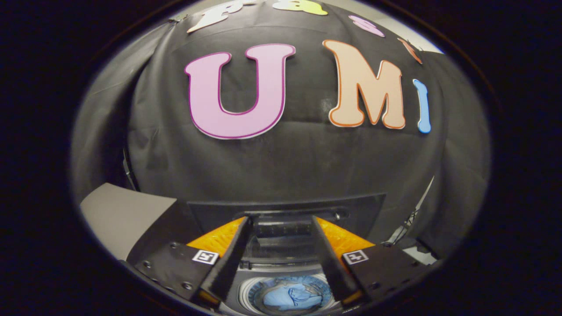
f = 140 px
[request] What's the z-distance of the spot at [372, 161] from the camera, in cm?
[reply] 38.7
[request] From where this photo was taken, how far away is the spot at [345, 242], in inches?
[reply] 3.3
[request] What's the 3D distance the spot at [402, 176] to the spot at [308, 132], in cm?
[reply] 45.1
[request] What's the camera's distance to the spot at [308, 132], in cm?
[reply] 34.0
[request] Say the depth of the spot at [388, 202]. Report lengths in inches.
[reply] 18.6
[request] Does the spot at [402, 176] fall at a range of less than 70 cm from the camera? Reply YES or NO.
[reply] YES
